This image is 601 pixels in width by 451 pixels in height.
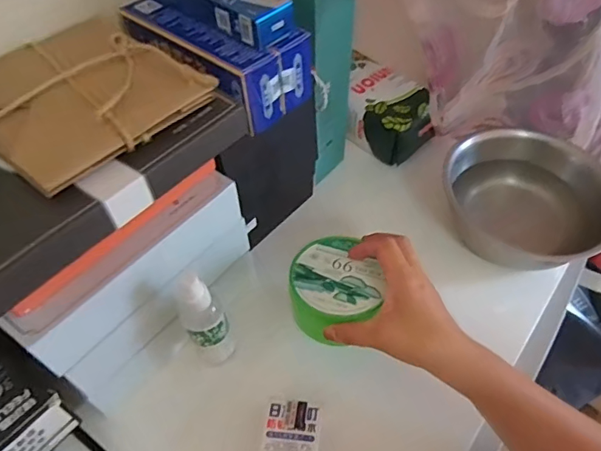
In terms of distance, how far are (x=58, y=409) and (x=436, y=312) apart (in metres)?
0.310

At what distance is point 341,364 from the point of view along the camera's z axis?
478mm

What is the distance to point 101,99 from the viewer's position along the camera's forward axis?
0.355 m

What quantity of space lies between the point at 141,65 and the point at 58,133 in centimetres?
8.6

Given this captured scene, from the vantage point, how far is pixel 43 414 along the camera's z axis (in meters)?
0.365

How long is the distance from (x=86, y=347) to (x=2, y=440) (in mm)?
83

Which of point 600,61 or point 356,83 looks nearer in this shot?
point 600,61

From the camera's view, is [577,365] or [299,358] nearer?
[299,358]

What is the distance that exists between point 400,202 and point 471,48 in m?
0.233

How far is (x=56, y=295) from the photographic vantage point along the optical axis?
0.355 meters

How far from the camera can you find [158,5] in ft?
1.503

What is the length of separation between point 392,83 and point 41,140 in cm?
44.4

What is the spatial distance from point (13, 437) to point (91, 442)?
0.311ft

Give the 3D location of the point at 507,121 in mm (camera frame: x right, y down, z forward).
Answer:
(281, -140, 621)

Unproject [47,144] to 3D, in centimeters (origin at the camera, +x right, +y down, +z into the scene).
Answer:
(-16.1, -5.0, 32.9)

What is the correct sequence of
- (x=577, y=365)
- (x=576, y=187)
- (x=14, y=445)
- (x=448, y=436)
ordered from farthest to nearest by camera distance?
(x=577, y=365)
(x=576, y=187)
(x=448, y=436)
(x=14, y=445)

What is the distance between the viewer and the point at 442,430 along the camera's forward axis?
1.459ft

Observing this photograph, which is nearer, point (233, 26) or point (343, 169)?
point (233, 26)

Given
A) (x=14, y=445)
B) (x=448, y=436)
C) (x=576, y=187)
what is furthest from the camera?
(x=576, y=187)

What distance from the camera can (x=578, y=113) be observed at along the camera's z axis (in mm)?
536

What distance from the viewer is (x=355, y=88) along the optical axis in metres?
0.637

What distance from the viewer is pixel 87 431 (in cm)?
44.2

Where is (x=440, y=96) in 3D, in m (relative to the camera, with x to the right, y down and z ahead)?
(0.160, -0.145, 0.532)
